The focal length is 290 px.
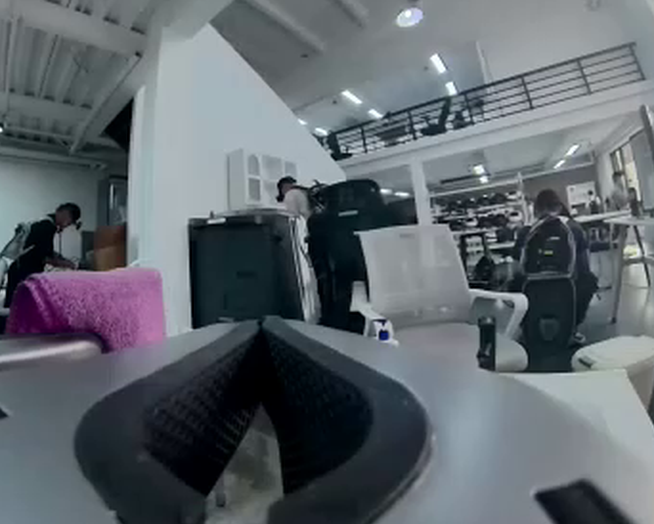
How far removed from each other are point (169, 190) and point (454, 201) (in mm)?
5857

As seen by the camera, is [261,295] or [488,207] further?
[488,207]

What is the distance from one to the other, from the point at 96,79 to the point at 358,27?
19.742 ft

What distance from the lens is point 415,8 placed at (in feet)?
13.44

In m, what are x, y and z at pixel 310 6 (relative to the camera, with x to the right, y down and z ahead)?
(-0.067, -5.373, 4.671)

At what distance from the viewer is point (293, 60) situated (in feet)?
19.56

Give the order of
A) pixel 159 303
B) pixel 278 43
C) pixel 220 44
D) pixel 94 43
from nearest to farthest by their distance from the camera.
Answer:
pixel 159 303 → pixel 94 43 → pixel 220 44 → pixel 278 43

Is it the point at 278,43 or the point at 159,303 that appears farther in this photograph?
the point at 278,43

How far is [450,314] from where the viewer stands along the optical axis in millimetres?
1351

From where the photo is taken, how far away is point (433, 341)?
116.3cm

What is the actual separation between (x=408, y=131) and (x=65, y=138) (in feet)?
21.39

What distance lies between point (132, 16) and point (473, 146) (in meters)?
6.09

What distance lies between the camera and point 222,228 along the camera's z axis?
1.58 m

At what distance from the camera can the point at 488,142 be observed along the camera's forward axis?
5.32 metres

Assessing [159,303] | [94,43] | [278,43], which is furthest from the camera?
[278,43]

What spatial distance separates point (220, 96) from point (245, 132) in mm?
539

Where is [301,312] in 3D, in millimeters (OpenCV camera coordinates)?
(-153, 313, 1835)

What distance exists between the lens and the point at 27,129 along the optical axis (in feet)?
7.45

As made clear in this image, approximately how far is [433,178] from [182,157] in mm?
5965

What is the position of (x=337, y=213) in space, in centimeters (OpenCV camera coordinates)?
(5.8, -24.6, 149.4)

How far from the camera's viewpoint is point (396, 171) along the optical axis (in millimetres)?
6047

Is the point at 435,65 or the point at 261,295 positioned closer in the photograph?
the point at 261,295

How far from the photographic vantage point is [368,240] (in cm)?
134.9
